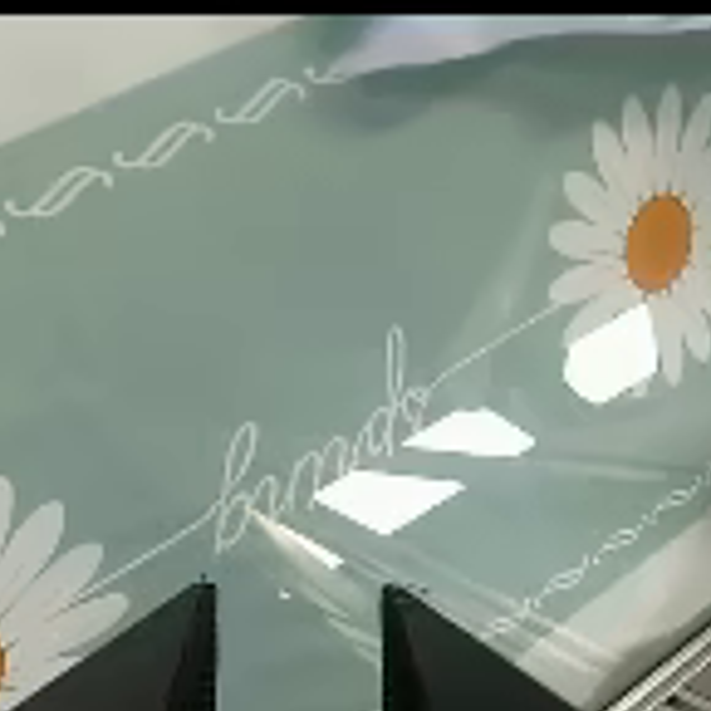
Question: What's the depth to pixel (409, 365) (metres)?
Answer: 0.416 m

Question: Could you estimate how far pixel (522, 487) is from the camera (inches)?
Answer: 18.1 in

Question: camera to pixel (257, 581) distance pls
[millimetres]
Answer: 393 mm

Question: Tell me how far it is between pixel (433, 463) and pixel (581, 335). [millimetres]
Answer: 81 mm

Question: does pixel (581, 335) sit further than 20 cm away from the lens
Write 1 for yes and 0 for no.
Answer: 1

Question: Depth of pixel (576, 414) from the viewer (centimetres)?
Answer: 46.8 cm

